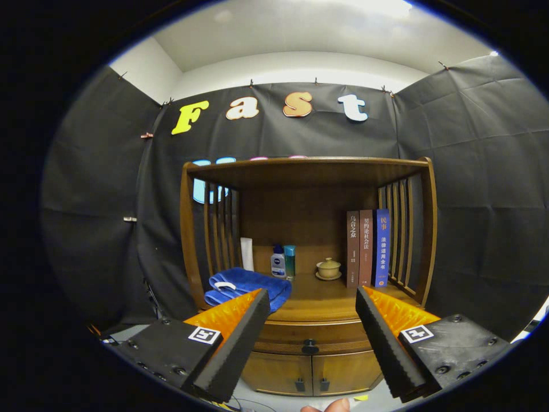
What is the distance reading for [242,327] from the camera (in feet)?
0.268

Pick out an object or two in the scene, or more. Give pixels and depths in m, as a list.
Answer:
- cabinet (309, 240): 0.666 m
- lidded cup (328, 268): 0.552 m
- bench (321, 297): 0.436 m
- white tube (246, 253): 0.636 m
- folded blue towel (249, 286): 0.426 m
- drawer (309, 335): 0.314 m

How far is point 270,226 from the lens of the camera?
0.701m

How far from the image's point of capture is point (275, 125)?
1.093 metres

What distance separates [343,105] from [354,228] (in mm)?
1075

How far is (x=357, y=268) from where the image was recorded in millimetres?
477

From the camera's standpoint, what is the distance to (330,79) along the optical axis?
110.8cm

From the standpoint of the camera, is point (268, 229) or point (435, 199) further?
point (268, 229)

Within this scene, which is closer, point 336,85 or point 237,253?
point 237,253

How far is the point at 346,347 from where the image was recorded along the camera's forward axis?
11.67 inches

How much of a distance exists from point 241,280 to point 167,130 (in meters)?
1.396

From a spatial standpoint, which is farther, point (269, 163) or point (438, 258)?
point (438, 258)

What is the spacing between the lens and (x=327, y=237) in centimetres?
65.3

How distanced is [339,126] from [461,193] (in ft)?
2.824

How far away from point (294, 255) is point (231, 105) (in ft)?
3.988

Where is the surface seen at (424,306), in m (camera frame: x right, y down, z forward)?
(0.327, 0.270, 0.263)

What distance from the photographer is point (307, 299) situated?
1.429 feet

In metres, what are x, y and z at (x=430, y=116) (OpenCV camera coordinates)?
(0.912, -0.676, 0.726)
